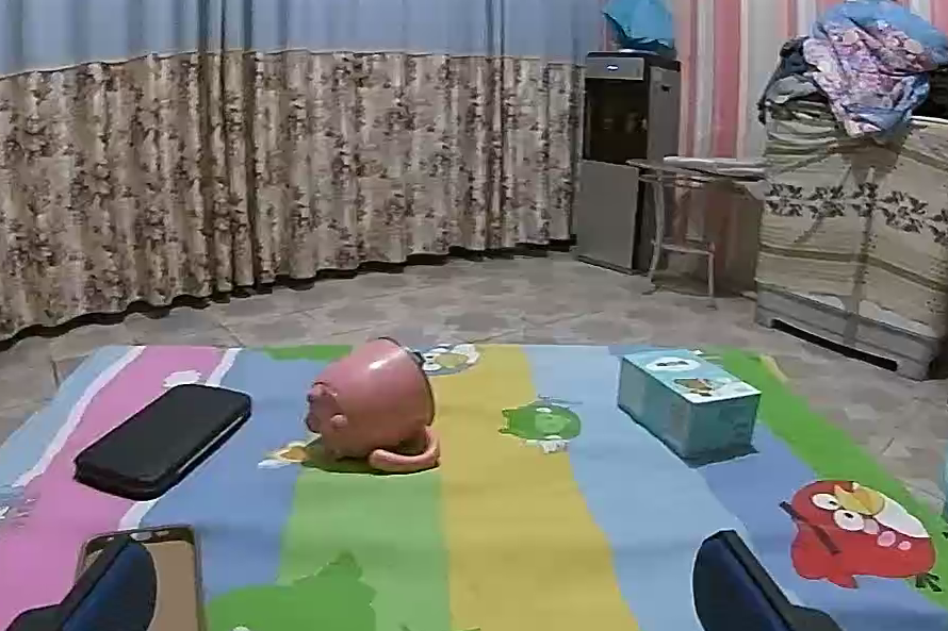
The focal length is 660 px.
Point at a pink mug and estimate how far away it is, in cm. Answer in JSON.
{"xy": [372, 405], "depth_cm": 45.2}
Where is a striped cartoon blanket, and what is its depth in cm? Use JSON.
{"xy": [527, 533], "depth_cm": 38.7}
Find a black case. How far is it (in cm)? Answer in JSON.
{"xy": [163, 438], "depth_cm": 46.7}
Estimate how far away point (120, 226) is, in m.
2.184
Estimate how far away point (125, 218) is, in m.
2.180
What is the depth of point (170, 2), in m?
1.990
